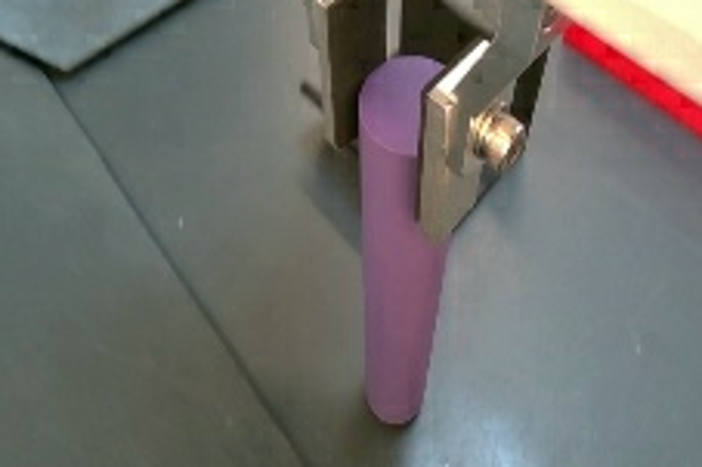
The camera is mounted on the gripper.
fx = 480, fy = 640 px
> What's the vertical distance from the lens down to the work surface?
254 mm
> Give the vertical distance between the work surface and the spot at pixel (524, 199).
0 mm
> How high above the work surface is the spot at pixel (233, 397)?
23 mm
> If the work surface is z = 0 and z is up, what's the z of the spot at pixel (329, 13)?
179 mm
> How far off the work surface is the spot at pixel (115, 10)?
17 mm
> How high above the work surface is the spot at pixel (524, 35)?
194 mm
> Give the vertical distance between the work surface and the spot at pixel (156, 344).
39 mm
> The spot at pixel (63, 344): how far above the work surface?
68 mm
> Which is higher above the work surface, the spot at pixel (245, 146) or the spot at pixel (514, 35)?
The spot at pixel (514, 35)
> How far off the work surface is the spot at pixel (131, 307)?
40 mm
